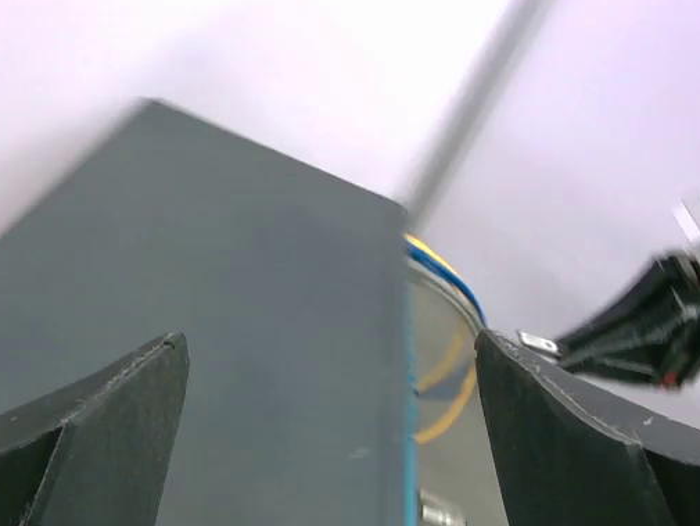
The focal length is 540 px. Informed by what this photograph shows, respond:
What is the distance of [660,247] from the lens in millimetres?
796

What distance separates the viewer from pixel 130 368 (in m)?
0.11

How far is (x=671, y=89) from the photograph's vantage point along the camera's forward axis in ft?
2.46

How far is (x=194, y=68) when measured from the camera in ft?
1.86

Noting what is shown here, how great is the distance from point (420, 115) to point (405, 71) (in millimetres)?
116

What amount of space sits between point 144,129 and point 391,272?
0.26 m

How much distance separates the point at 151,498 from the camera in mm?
118

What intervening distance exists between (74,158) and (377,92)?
435 millimetres

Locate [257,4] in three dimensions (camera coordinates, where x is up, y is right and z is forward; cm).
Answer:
(27.1, -9.8, 56.8)

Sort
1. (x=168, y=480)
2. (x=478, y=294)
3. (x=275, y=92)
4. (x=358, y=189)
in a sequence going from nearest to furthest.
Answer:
(x=168, y=480), (x=358, y=189), (x=275, y=92), (x=478, y=294)

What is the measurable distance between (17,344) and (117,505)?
0.749ft

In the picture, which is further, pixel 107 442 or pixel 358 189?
pixel 358 189

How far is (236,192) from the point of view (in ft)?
1.57

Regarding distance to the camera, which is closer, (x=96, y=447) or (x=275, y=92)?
(x=96, y=447)

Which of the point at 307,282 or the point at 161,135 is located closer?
the point at 307,282

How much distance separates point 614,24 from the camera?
2.571 ft

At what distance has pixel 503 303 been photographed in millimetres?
1002

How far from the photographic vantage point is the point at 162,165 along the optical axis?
1.516 feet

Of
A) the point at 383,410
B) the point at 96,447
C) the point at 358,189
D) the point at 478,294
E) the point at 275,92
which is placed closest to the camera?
the point at 96,447

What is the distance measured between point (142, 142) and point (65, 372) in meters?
0.26

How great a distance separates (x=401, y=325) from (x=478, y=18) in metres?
0.60

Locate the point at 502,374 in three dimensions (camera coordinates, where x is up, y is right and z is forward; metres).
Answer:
(-0.026, 0.035, 0.126)

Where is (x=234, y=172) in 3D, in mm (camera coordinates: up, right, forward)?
(84, -108, 502)
